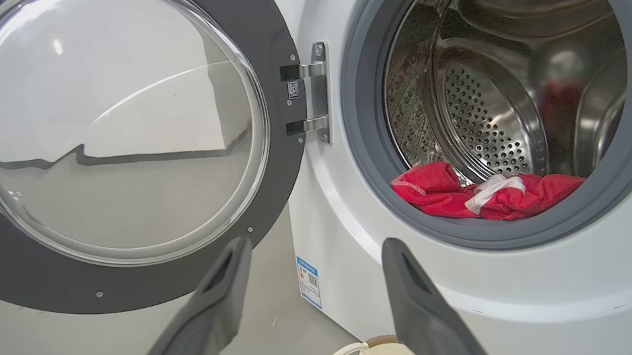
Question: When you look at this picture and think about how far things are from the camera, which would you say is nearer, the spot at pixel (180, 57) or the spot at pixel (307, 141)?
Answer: spot at pixel (180, 57)

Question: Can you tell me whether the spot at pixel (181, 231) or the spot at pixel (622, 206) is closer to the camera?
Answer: spot at pixel (622, 206)

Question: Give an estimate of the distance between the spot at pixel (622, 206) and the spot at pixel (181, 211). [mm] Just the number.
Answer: 471

